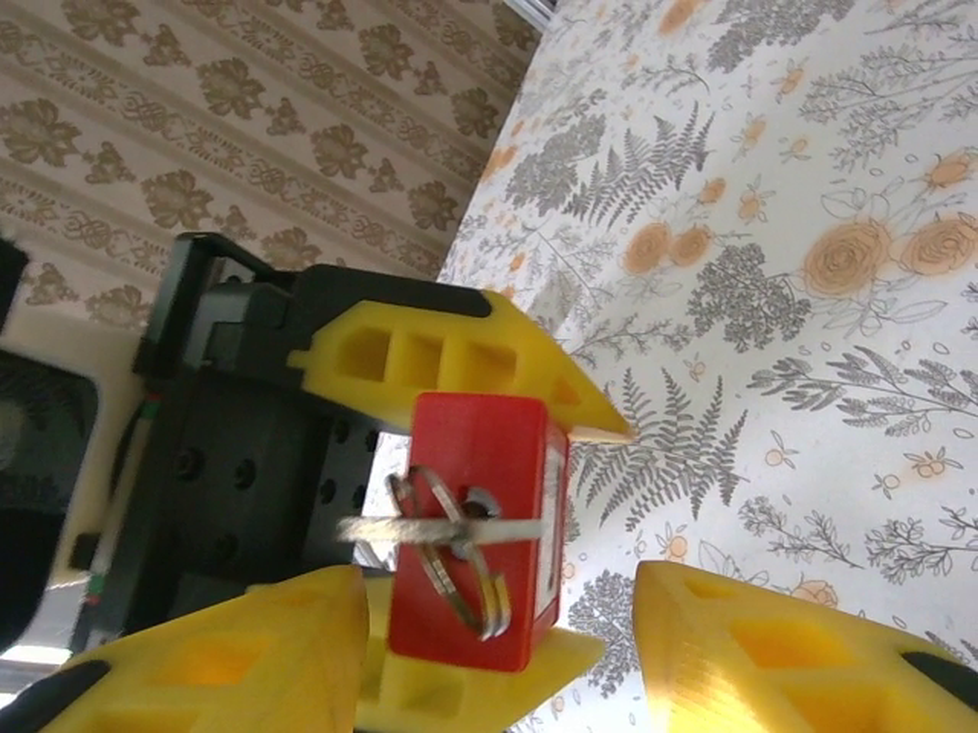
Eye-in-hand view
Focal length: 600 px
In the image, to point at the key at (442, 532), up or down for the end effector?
Up.
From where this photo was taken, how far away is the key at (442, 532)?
Approx. 7.9 cm.
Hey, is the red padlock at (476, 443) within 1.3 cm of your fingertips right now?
No.
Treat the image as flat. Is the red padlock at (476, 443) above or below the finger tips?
Above.
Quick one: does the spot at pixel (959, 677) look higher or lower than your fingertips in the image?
Lower.
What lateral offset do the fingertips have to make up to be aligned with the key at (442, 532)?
Left: 0.8 cm.
